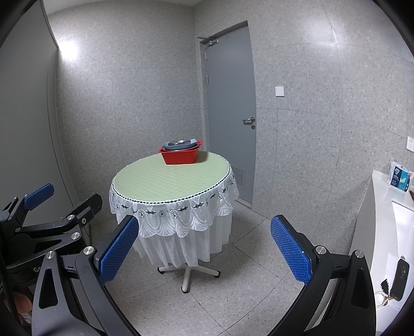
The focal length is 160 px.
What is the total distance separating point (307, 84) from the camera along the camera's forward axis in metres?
0.91

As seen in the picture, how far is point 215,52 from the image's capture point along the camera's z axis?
1612 millimetres

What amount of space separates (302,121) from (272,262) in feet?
3.88

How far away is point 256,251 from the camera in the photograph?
125.3 centimetres

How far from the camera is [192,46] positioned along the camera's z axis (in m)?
1.73

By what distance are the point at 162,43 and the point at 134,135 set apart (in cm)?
123.4

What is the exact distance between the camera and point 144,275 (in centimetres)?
103.5

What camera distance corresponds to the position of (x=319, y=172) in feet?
3.45

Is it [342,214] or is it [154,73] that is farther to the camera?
[154,73]

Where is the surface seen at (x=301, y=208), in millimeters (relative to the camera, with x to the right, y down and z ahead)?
(830, 363, 1255)

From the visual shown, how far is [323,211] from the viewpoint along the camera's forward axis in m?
1.07

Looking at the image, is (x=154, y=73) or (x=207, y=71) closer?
(x=154, y=73)

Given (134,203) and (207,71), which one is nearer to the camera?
(134,203)

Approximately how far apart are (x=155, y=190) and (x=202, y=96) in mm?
1786

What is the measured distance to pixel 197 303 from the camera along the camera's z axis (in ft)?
2.78

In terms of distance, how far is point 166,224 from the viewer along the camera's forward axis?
1.840ft

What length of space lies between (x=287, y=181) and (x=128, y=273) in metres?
1.63

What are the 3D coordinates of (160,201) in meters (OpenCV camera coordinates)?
(-0.173, 0.114, 0.537)

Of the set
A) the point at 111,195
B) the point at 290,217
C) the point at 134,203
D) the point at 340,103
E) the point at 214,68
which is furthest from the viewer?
the point at 214,68

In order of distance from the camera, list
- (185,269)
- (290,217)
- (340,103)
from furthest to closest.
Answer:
(290,217) → (185,269) → (340,103)

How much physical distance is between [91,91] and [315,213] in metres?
2.48

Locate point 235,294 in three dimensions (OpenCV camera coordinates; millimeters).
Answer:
(187, 920, 909)

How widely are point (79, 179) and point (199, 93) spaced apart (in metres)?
1.88
